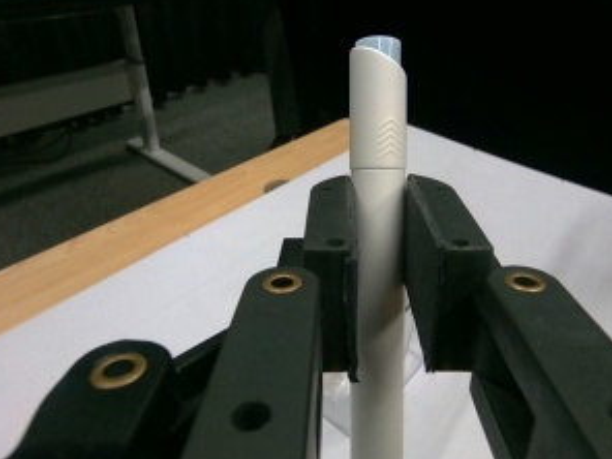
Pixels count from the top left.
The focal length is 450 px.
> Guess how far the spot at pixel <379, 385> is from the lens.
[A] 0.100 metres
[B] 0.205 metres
A
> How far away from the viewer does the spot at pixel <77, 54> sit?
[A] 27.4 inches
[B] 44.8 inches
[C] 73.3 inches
C
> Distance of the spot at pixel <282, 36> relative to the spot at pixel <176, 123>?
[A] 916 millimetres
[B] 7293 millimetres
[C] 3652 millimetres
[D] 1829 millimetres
A
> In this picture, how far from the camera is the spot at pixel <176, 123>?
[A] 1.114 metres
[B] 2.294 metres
B
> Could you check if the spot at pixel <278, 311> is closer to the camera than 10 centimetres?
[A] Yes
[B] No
A
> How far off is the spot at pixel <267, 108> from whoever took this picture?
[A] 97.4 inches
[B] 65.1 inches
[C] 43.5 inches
A
